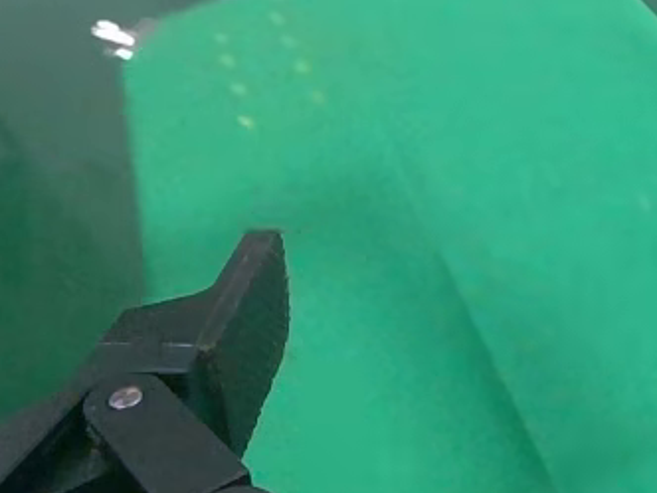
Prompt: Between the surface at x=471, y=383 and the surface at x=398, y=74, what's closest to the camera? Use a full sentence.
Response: Looking at the surface at x=471, y=383 and the surface at x=398, y=74, the camera sits closer to the surface at x=471, y=383.

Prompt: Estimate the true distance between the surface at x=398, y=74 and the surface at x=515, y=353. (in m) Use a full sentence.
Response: The distance of the surface at x=398, y=74 from the surface at x=515, y=353 is about 0.412 metres.

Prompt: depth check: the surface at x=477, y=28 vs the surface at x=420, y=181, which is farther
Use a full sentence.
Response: When the surface at x=477, y=28 and the surface at x=420, y=181 are compared by camera distance, the farther is the surface at x=477, y=28.

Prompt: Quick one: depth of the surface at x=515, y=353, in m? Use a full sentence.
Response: Looking through the camera, the surface at x=515, y=353 is about 0.687 metres away.

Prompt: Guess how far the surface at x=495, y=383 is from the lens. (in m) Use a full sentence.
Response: The surface at x=495, y=383 has a depth from the camera of 0.675 metres.

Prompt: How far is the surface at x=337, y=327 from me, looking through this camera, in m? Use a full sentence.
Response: From where the picture was taken, the surface at x=337, y=327 is about 0.773 metres away.

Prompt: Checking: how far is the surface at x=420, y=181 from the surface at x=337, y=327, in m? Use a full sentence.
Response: Measured point to point, the surface at x=420, y=181 and the surface at x=337, y=327 are 0.177 metres apart.

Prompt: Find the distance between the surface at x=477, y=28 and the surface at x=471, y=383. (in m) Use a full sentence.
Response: The straight-line distance between the surface at x=477, y=28 and the surface at x=471, y=383 is 0.474 metres.

